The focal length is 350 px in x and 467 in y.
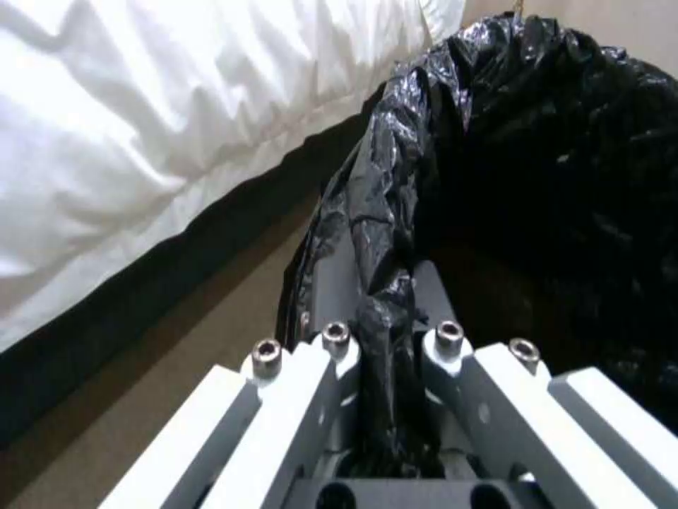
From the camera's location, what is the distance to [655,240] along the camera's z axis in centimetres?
17.2

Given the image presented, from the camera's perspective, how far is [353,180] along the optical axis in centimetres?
12.8

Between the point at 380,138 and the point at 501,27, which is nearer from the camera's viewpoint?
the point at 380,138

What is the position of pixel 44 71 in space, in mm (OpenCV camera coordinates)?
(-228, -105, 264)

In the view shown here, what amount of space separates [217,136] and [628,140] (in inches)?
15.66

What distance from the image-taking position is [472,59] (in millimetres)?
158

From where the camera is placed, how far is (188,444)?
67 mm

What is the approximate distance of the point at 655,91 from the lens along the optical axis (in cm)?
15.6

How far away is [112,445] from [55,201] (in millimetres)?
419

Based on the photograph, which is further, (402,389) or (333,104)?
(333,104)

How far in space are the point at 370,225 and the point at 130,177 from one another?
31.9cm

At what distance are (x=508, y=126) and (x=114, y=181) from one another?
0.336 m

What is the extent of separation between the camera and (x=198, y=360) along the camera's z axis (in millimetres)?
692

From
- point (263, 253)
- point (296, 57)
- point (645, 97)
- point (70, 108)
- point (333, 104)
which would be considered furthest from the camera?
point (263, 253)

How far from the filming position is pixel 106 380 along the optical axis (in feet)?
2.095

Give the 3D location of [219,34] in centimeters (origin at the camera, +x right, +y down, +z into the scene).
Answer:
(-13.9, -19.0, 40.0)

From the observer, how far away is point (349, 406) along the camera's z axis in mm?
94

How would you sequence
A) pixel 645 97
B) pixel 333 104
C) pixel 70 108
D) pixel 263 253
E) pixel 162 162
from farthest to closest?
pixel 263 253 > pixel 333 104 > pixel 162 162 > pixel 70 108 > pixel 645 97

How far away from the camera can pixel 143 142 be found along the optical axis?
348 mm

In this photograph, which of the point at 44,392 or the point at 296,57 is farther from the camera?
the point at 296,57

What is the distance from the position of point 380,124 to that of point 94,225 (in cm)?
30.6

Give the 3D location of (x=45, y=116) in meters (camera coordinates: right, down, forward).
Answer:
(-0.229, -0.080, 0.267)

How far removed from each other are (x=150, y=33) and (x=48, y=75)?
3.70 inches
